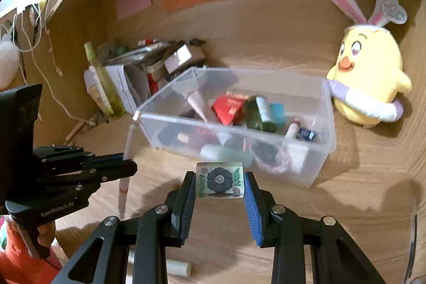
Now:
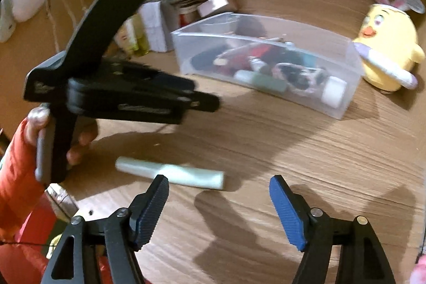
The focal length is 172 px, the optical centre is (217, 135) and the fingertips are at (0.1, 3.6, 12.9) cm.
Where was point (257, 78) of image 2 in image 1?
[222, 154]
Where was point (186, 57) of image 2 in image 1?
[153, 133]
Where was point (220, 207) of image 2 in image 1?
out of view
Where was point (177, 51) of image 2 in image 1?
[144, 127]
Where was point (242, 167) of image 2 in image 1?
[208, 255]
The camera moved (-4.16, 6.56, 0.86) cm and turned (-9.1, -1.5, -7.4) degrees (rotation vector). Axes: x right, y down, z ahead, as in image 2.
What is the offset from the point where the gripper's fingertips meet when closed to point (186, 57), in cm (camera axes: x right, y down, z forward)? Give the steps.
Match in image 1: (153, 133)
Lens distortion: too large to triangulate
Depth ≈ 24.3 cm
Right of the camera ≈ -4.9 cm
Down from the camera ≈ -11.9 cm
From the fingertips = (right, down, depth) - fingertips = (-4.9, -11.9, 24.3) - (0.1, 3.6, 12.9) = (-5.0, -15.5, 11.4) cm
Between the fingers? no
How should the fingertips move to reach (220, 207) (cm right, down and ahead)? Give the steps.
Match in image 1: out of view, so can't triangulate
Depth ≈ 12.7 cm
Right of the camera ≈ 0.2 cm
Down from the camera ≈ 5.7 cm
From the fingertips = (right, down, depth) - fingertips = (0.2, 5.7, 12.7) - (0.1, 3.6, 12.9) = (0.1, 2.1, -0.2) cm
Between the fingers? no
